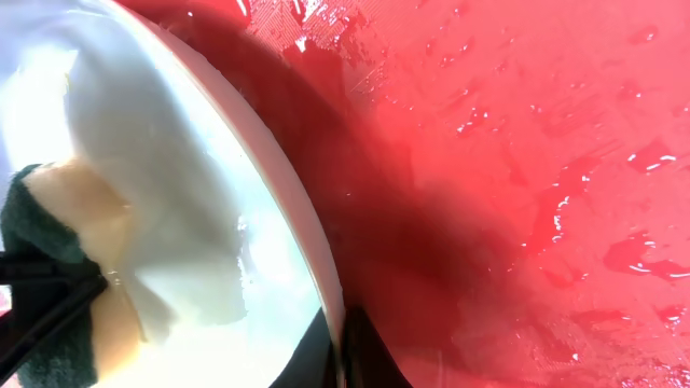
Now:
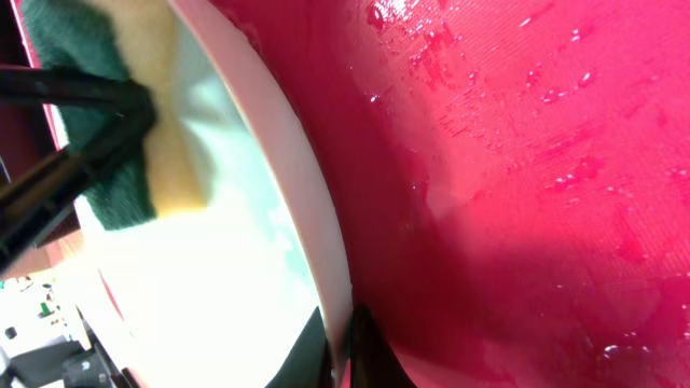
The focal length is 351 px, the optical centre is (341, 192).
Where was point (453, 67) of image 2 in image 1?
[368, 45]
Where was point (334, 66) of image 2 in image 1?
[263, 53]
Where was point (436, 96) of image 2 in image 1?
[356, 71]
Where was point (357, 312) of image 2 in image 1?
on the gripper
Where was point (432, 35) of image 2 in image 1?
[348, 19]
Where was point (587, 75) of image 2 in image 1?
[467, 43]
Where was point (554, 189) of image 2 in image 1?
[456, 136]
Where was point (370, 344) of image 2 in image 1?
on the gripper
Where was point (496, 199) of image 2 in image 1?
[414, 153]
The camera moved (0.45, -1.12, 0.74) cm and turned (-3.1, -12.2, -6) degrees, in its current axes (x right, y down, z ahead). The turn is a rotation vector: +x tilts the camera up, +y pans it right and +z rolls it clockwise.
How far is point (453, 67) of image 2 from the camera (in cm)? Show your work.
Match in image 1: (368, 45)
Lens distortion: small
Corrected for the turn = (368, 45) rotated by (3.1, 12.2, 6) degrees = (465, 23)
Disparity in y = 23 - 67 = -44 px
Pixels from centre = 23 - 192 = -169 px
Depth = (focal length * move down - pixels from centre * move ahead) / disparity = (351 * (-1.12) - (-169) * 0.74) / (-44) = (-393.12 - (-125.06)) / (-44) = -268.06 / (-44) = 6.1 cm
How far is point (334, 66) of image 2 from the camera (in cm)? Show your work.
Match in image 1: (263, 53)
Lens distortion: small
Corrected for the turn = (263, 53) rotated by (3.1, 12.2, 6) degrees = (354, 30)
Disparity in y = 30 - 66 = -36 px
Pixels from centre = 30 - 192 = -162 px
Depth = (focal length * move down - pixels from centre * move ahead) / disparity = (351 * (-1.12) - (-162) * 0.74) / (-36) = (-393.12 - (-119.88)) / (-36) = -273.24 / (-36) = 7.6 cm
